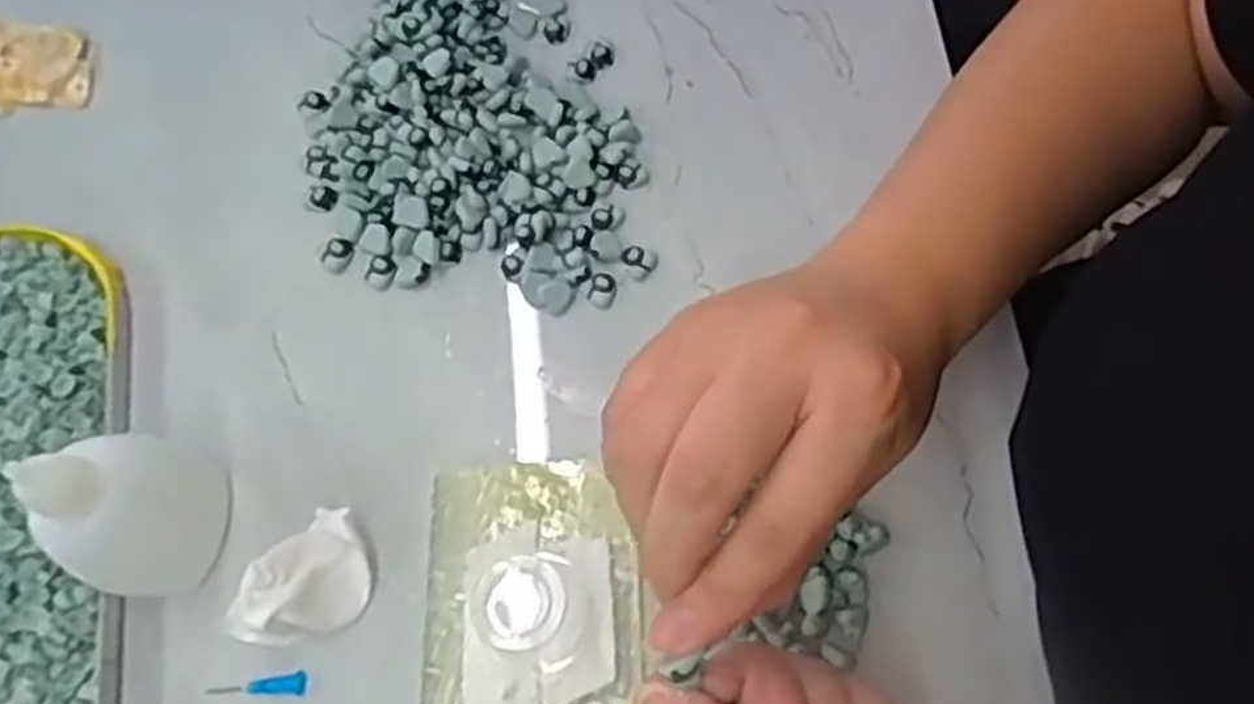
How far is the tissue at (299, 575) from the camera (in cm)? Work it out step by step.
Edge pixels: (232, 636), (362, 534)
Actual size ≈ 5.3 cm
Size in the image = √((362 − 232)² + (636 − 534)²) = 165 px
Focal length ≈ 1040 px
Depth = focal length × actual size / size in the image = 1040 × 5.3 / 165 = 33.4 cm
